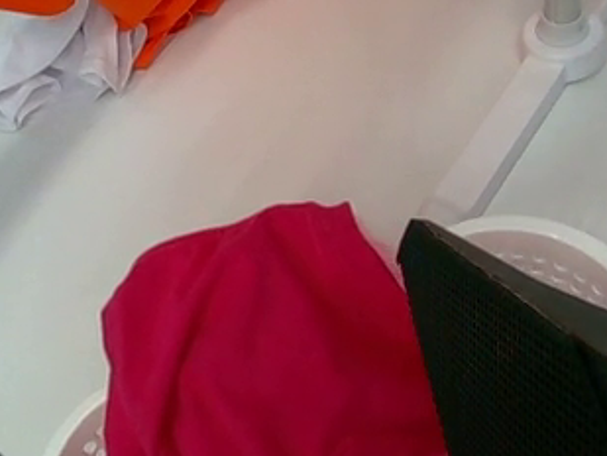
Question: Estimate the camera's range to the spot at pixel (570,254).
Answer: 44.3cm.

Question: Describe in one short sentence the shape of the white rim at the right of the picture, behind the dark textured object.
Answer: The white rim is curved, like part of a circle.

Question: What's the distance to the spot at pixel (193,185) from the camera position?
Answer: 60.6cm.

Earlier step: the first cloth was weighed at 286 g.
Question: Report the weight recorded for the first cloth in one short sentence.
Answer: The first cloth weighed 286 g.

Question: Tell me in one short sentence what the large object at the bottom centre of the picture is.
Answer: It is a piece of crimson red cloth.

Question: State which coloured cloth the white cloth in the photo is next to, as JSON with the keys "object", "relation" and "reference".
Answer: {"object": "white cloth", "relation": "next to", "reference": "orange cloth"}

